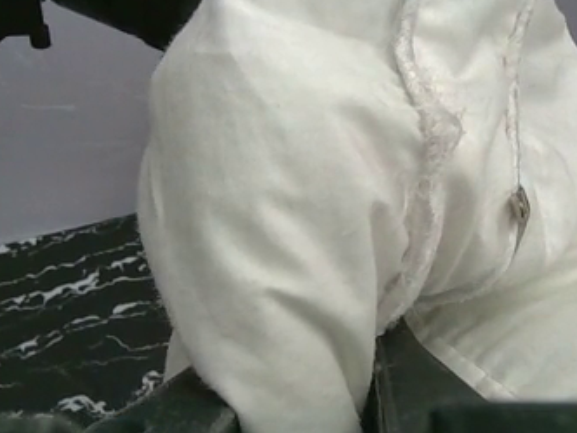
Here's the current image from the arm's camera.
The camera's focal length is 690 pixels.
distance from camera to pixel (284, 65): 0.102 m.
camera depth of pixel (405, 388): 0.087 m.
pixel (70, 350) distance to camera: 0.718 m.
lens-to-pixel (331, 270) distance: 0.095 m.
pixel (417, 167) depth estimate: 0.108 m.
depth reading for pixel (291, 98): 0.099 m.
range pixel (284, 65) to pixel (331, 270): 0.031 m.
depth reading for pixel (339, 101): 0.101 m.
